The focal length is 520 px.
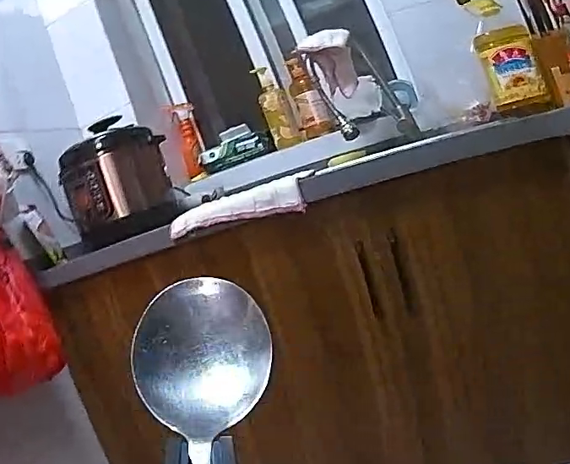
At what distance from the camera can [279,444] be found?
1066 mm

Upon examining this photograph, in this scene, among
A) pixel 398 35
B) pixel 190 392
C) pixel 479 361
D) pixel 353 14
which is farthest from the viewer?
pixel 353 14

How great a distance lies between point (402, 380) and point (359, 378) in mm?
87

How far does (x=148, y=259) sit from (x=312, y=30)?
1.00 metres

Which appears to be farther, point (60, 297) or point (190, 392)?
point (60, 297)

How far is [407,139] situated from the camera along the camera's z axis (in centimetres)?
130.1

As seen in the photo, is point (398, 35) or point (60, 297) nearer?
point (60, 297)

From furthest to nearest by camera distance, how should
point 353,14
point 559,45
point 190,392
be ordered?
point 353,14 → point 559,45 → point 190,392

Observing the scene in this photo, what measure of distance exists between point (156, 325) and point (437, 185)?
0.84m

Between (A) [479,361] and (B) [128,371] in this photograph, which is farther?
(B) [128,371]

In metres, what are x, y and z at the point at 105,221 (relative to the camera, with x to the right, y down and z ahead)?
(-0.417, -0.031, 1.176)

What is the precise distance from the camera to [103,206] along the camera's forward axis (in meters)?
1.17

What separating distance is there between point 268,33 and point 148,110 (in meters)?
0.47

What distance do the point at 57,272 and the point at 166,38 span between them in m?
1.00

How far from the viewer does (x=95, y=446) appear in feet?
3.84

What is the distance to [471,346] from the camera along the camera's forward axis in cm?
94.0

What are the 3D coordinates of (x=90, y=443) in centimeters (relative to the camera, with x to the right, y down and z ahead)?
(-48.2, 52.4, 116.1)

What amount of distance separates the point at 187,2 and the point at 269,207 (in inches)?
43.09

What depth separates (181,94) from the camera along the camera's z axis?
1.74 metres

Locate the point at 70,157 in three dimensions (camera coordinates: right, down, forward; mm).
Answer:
(-516, -198, 1199)

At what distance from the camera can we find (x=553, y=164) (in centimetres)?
85.3

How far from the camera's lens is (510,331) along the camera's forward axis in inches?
36.11

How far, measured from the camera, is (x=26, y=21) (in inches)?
56.01
